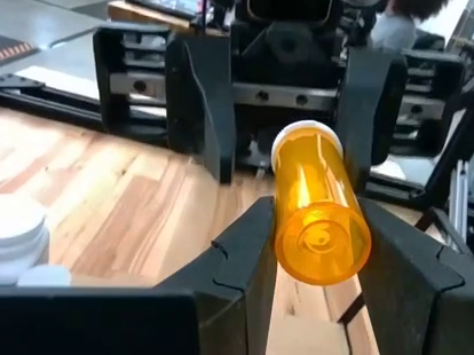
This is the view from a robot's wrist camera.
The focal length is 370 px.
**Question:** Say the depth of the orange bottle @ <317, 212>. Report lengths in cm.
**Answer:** 8.6

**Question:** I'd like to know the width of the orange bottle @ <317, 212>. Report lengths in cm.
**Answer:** 2.1

